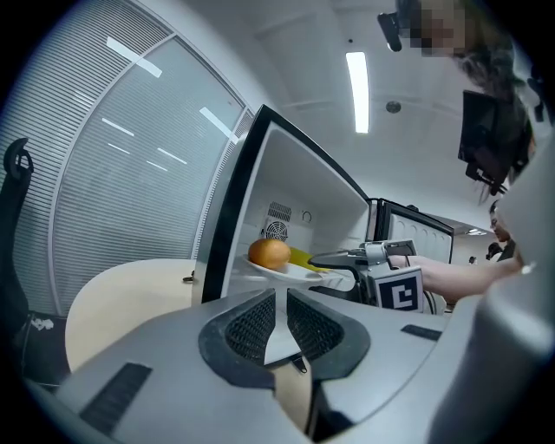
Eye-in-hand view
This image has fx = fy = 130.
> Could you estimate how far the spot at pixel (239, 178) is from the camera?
The spot at pixel (239, 178) sits about 5.7 inches away.
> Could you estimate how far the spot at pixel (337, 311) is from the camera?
The spot at pixel (337, 311) sits about 2.5 inches away.
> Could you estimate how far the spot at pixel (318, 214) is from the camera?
The spot at pixel (318, 214) sits about 19.7 inches away.
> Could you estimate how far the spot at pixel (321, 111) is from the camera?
The spot at pixel (321, 111) sits about 72.7 inches away.
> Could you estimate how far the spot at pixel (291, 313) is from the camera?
The spot at pixel (291, 313) sits about 3.8 inches away.
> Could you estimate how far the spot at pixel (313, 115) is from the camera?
The spot at pixel (313, 115) sits about 78.7 inches away.
